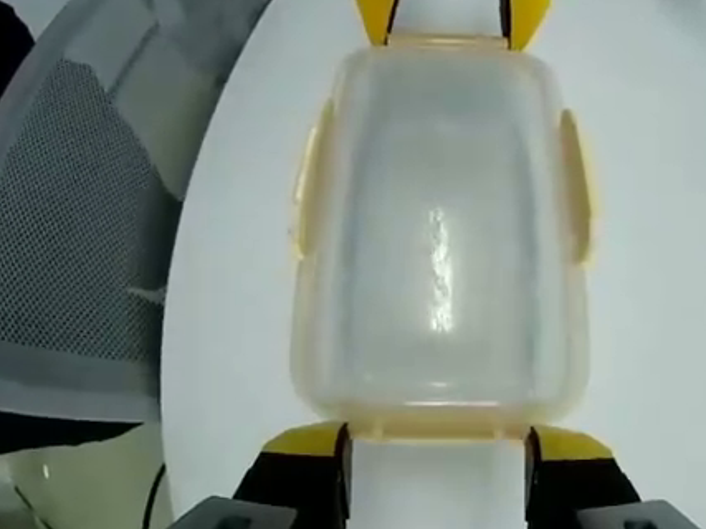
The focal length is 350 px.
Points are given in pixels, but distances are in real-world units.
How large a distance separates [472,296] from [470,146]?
89 mm

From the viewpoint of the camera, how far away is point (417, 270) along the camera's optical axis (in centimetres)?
17.6

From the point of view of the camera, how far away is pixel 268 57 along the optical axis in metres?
0.271

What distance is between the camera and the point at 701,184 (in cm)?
16.2

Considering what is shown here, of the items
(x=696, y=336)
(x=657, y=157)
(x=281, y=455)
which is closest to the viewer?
(x=281, y=455)

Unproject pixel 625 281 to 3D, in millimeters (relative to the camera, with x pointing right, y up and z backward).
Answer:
(161, -10, -163)

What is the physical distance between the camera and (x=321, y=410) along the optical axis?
0.583 feet

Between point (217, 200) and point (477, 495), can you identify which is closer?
point (477, 495)

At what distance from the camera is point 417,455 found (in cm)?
16.7

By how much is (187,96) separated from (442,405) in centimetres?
32.4

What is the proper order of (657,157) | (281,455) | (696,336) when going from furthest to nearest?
(657,157) → (696,336) → (281,455)

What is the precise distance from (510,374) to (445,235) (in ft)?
0.259

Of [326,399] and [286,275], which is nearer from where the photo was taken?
[326,399]

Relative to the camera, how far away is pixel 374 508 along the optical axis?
163 millimetres

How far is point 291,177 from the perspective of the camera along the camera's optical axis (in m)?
0.227

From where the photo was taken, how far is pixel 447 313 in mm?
167

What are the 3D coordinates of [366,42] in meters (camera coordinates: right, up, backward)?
(0.001, 0.185, -0.251)

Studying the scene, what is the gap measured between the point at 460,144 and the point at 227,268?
0.164 m

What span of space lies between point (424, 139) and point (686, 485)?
0.293 metres

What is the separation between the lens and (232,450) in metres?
0.189

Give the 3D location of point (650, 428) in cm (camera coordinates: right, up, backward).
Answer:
(17.2, -10.1, -13.5)

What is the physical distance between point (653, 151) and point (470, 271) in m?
0.182
